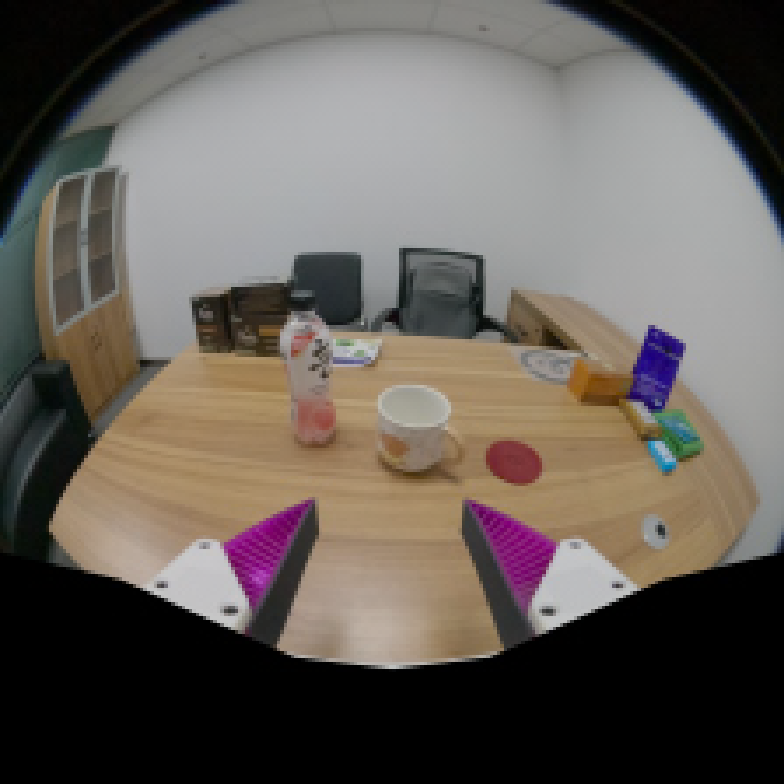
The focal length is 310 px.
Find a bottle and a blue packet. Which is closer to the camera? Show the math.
Bottle: at (306, 341), depth ≈ 33.7 cm
Blue packet: at (652, 390), depth ≈ 52.4 cm
Compare the depths: 33.7 < 52.4
Answer: bottle
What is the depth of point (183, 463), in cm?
36.1
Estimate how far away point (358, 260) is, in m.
1.47
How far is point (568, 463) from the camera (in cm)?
41.1
